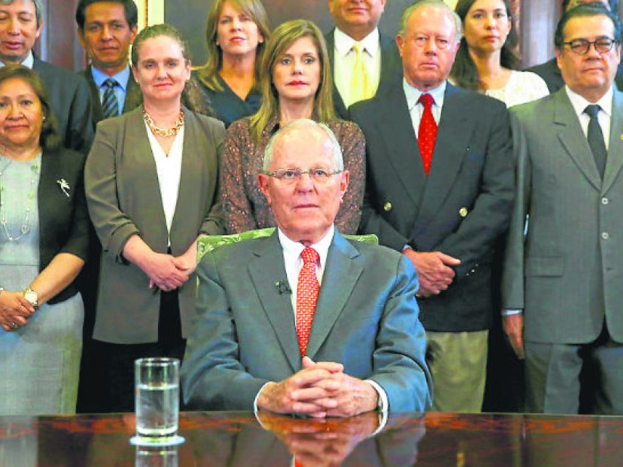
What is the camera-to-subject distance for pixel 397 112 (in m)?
4.01

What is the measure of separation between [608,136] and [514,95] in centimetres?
58

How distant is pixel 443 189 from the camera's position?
3944 millimetres

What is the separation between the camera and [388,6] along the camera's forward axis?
6019 mm

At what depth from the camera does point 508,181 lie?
3.96m

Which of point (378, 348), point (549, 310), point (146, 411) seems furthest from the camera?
point (549, 310)

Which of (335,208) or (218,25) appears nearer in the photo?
(335,208)

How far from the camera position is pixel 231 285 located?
285 centimetres

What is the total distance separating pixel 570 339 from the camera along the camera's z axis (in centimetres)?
391

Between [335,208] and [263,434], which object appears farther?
[335,208]

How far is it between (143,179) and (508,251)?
4.42 ft

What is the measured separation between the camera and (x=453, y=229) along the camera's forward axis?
13.0 ft

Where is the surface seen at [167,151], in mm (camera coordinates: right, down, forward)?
(-532, -305, 4139)

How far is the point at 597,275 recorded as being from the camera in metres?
3.93

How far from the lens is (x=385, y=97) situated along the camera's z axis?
13.4ft

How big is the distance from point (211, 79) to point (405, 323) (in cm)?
202

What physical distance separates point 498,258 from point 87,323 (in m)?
1.59

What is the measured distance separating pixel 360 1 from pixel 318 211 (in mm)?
1959

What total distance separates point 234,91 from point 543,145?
1.28 meters

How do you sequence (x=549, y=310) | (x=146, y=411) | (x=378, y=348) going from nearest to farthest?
(x=146, y=411), (x=378, y=348), (x=549, y=310)

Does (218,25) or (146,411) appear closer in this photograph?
(146,411)

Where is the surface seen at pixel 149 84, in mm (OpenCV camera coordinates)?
(-600, -549, 4124)

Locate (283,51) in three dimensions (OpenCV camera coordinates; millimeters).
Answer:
(-99, -651, 3990)
